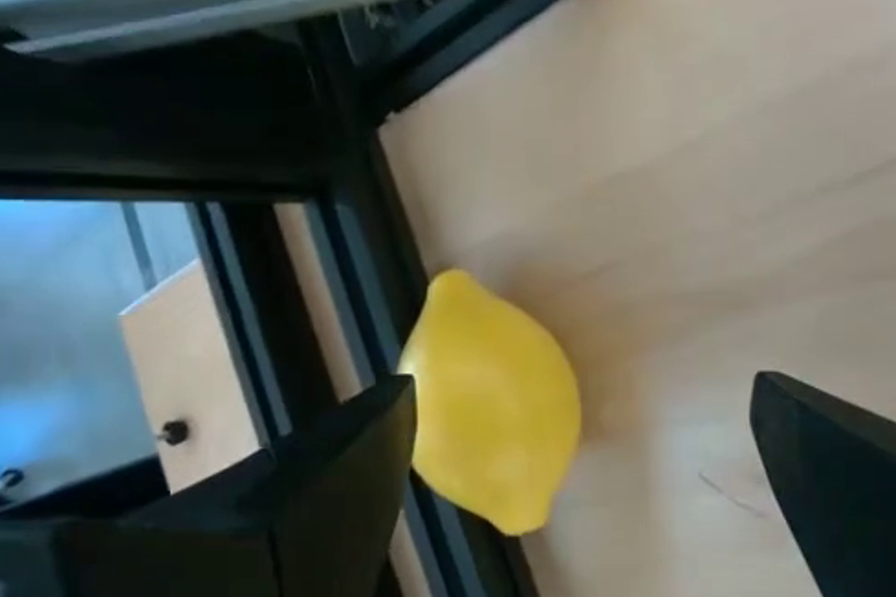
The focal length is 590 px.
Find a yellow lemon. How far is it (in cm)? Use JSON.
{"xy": [484, 427], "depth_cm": 13.1}
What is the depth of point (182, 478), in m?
0.246
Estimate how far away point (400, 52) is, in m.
0.163
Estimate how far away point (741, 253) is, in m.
0.131
